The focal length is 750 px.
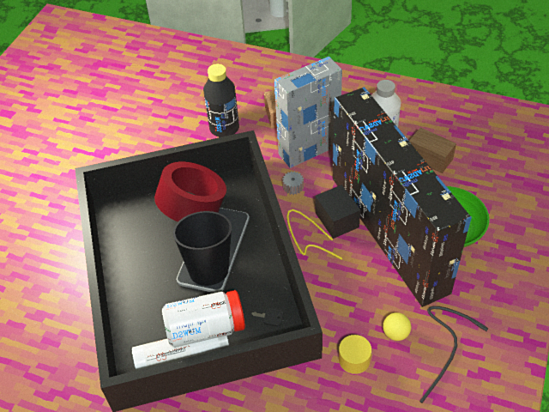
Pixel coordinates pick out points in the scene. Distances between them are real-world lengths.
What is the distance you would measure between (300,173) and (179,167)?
0.673ft

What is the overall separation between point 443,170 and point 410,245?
10.15 inches

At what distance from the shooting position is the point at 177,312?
39.50 inches

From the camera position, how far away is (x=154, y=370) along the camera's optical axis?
984 millimetres

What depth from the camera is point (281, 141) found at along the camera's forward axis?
1276 mm

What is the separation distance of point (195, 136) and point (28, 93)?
35.5 cm

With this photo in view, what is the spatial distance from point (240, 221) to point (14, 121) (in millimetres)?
506

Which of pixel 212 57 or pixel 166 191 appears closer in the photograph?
pixel 166 191

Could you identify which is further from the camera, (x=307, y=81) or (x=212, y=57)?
(x=212, y=57)

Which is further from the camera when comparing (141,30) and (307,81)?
(141,30)

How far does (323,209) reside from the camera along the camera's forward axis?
1184 mm

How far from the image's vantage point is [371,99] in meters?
1.124

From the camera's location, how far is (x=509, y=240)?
3.875 ft

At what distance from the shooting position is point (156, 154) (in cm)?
123.1

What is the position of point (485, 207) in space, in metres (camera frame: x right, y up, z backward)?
(0.336, -0.002, -1.181)

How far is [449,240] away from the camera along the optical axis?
39.29 inches

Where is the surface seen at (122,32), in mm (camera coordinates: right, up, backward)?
(-317, 362, -1559)

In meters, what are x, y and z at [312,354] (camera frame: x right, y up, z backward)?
(0.054, -0.208, -1.049)

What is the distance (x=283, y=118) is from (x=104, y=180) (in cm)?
31.4

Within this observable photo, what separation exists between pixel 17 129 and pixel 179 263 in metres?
0.454

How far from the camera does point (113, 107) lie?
141.5 cm
